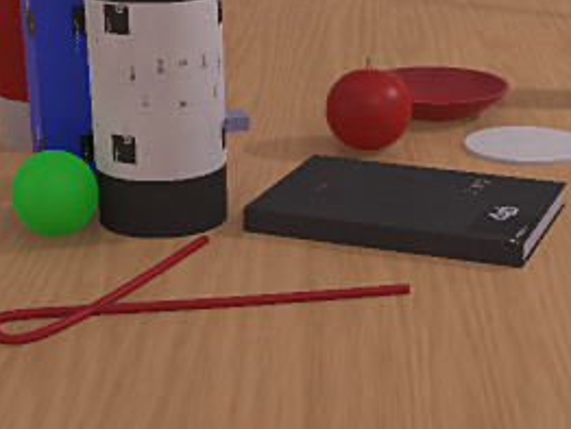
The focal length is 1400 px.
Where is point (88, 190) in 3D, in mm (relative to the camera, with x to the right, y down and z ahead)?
(-128, -15, 916)

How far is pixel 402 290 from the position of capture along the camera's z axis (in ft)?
2.721

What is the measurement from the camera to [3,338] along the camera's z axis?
770 millimetres

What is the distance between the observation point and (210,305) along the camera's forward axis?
0.814m

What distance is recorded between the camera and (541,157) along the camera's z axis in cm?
107.8

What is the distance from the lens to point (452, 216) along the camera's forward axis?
2.999ft

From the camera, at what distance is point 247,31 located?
5.054ft

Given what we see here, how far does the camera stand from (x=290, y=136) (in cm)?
115.5

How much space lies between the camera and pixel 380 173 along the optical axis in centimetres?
100.4

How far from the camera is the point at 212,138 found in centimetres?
92.6
